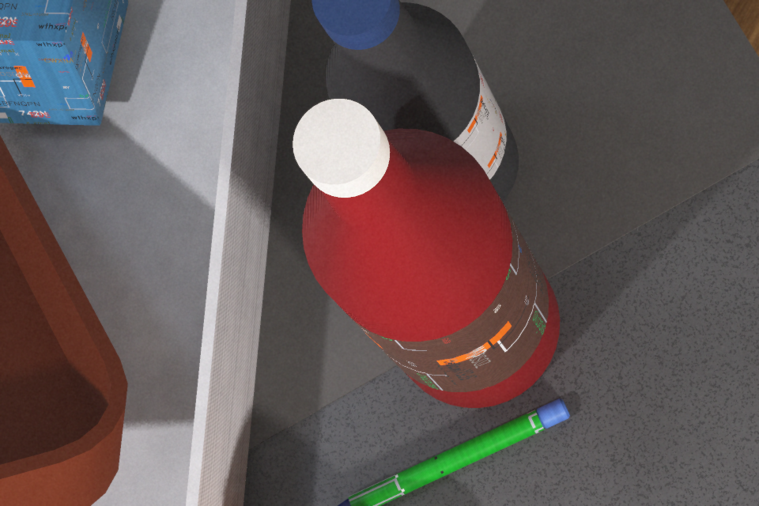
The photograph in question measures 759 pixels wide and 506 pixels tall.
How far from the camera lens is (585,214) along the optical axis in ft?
3.685

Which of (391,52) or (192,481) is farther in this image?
(192,481)

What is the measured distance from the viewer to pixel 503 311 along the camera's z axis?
0.988 m

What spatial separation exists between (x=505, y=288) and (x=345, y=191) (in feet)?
0.496

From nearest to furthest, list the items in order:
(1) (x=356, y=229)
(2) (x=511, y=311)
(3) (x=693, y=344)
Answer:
(1) (x=356, y=229) < (2) (x=511, y=311) < (3) (x=693, y=344)

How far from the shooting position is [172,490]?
112.7 cm

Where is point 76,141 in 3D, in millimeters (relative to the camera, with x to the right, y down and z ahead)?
(-143, -53, 1176)

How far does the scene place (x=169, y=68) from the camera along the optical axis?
1.176 m

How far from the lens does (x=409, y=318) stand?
93.2 centimetres

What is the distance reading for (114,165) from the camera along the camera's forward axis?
117.0 centimetres

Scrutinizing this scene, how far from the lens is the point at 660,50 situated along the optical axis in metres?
1.134

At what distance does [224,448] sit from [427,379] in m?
0.100

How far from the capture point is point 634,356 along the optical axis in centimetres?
110.5

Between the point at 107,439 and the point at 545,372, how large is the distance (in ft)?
0.683

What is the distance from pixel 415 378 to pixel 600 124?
154mm

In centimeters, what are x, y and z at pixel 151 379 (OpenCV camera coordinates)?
(-10.5, 5.8, 114.2)

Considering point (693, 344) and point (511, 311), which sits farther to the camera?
point (693, 344)

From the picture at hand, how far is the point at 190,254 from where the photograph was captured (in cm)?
115.2

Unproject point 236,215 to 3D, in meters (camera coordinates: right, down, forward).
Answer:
(-0.063, -0.016, 1.094)

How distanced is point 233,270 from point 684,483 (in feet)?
0.715

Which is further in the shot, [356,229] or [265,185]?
[265,185]

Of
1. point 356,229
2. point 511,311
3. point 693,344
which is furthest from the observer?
point 693,344

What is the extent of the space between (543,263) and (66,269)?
0.702ft
